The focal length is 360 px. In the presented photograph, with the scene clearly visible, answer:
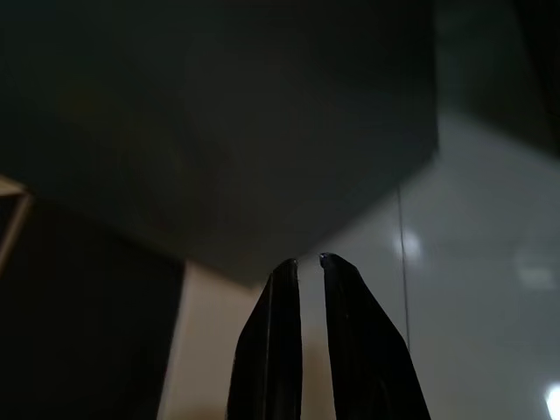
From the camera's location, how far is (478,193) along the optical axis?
830 millimetres

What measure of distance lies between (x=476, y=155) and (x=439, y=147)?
0.287 feet

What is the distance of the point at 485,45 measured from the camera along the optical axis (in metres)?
1.001

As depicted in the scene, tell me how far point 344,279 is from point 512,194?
2.937 ft

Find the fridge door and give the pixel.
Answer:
[219,131]

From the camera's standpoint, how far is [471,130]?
89.2 centimetres

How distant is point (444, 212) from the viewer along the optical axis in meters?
0.837

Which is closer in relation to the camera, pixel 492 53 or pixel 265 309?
pixel 265 309

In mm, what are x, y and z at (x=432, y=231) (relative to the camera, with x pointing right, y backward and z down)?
(357, -829, 60)

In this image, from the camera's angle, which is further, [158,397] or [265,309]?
[158,397]

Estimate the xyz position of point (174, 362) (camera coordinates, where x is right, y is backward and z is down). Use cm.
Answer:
(-28.0, -93.6, 41.5)

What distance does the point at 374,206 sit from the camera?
82.1 cm

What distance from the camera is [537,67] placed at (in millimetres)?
904

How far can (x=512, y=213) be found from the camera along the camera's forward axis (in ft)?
2.637

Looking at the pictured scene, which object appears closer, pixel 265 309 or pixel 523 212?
pixel 265 309

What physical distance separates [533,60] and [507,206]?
416 mm

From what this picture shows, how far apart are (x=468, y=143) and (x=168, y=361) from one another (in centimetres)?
96.4

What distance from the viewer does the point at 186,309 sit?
1.008m
